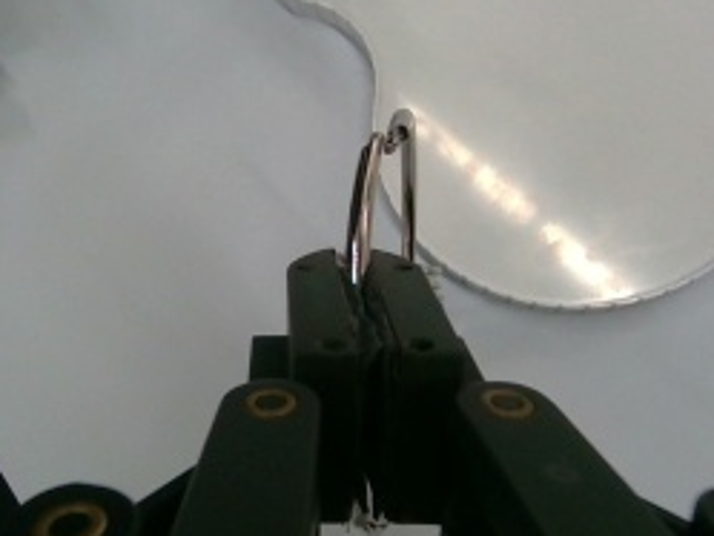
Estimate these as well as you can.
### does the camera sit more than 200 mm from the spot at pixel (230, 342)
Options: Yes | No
Yes

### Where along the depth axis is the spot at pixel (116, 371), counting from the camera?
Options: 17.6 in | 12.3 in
12.3 in

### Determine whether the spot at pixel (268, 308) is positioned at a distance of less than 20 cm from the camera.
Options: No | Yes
No

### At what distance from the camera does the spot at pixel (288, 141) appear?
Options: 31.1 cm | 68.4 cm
31.1 cm

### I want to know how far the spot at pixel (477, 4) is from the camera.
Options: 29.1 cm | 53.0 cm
29.1 cm

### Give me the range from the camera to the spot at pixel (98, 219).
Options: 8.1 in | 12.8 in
12.8 in

